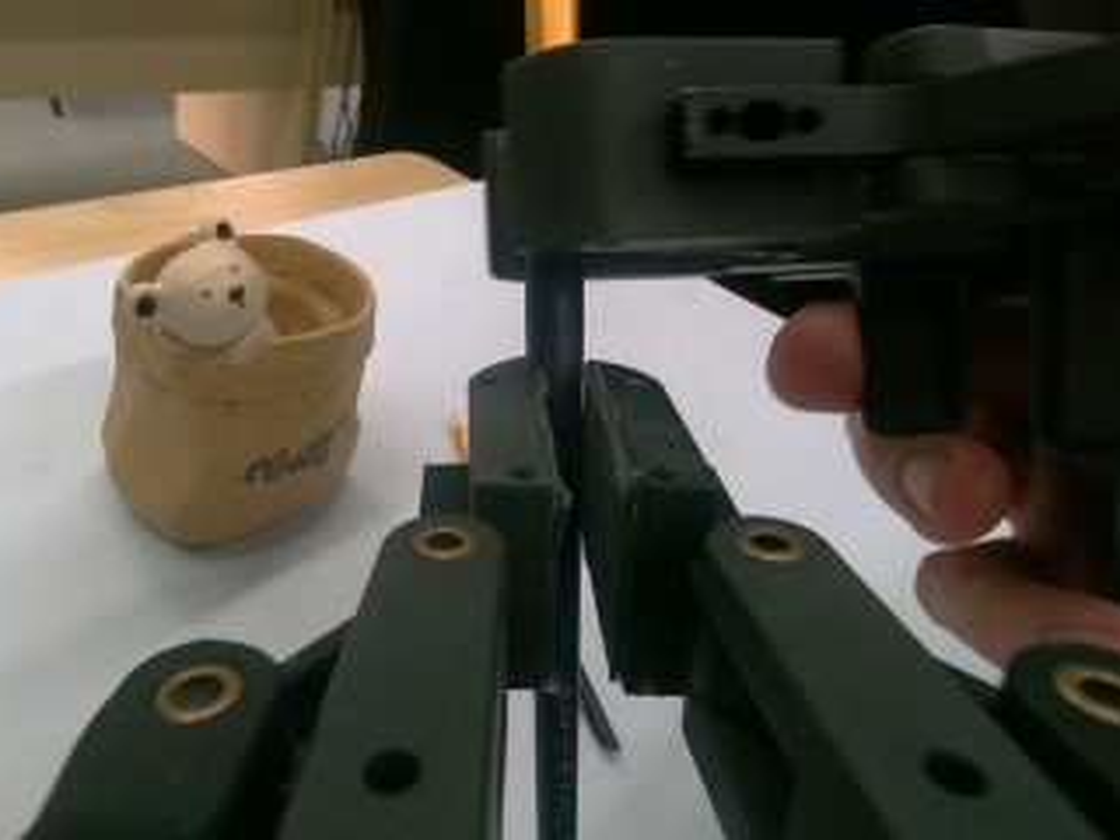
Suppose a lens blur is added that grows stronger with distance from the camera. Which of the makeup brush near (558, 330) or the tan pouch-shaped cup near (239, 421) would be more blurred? The tan pouch-shaped cup.
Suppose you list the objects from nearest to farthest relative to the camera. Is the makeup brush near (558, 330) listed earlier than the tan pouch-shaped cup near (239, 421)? Yes.
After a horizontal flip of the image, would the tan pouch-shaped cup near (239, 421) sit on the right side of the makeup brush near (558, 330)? Yes.
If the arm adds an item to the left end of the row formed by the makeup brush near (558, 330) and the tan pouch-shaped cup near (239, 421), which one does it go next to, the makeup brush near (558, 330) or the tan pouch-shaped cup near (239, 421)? The tan pouch-shaped cup.
